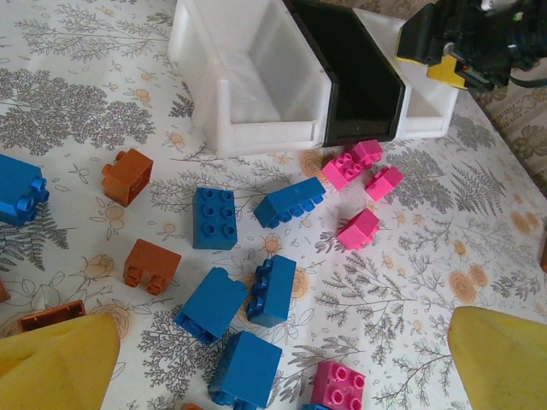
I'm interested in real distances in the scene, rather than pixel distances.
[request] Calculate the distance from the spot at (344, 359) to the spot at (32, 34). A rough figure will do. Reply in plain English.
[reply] Just about 403mm.
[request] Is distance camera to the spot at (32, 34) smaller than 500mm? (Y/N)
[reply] Y
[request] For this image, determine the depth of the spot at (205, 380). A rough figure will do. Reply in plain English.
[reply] Approximately 227mm.
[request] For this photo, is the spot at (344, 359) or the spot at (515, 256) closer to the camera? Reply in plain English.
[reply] It looks like the spot at (344, 359) is nearer.
